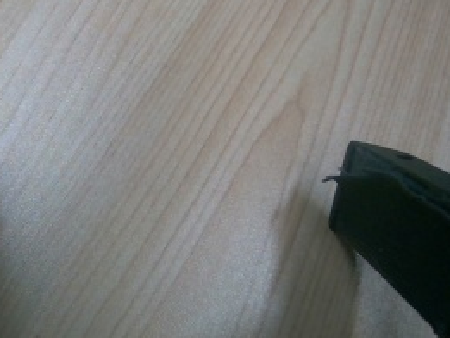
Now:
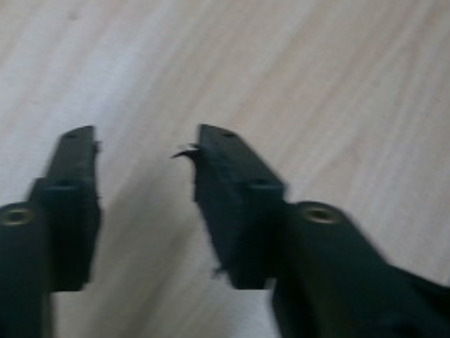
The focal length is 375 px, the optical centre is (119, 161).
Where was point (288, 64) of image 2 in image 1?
[215, 17]
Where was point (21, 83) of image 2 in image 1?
out of view
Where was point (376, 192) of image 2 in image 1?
[328, 146]
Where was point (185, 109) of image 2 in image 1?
[100, 77]
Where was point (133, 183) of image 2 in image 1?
[43, 168]
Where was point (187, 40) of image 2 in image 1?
[98, 2]
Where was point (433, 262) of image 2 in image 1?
hidden
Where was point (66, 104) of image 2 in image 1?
out of view
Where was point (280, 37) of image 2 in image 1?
out of view
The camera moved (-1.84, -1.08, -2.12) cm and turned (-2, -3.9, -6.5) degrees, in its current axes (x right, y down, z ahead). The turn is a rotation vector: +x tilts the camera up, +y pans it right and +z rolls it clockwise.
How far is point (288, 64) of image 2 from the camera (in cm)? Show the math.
In image 1: (215, 17)
Lens distortion: small
With the camera's turn undone = (215, 17) rotated by (2, 3.9, 6.5) degrees = (261, 12)
Parallax in y = 12 - 64 = -52 px
Pixels from centre = 12 - 161 = -149 px
Depth = (focal length · move down - pixels from centre · move ahead) / parallax = (375 · (-1.08) - (-149) · (-2.12)) / (-52) = (-405 - 315.88) / (-52) = -720.88 / (-52) = 13.9 cm
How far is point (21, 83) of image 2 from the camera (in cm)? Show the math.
In image 1: out of view, so can't triangulate
Estimated depth ≈ 13.8 cm
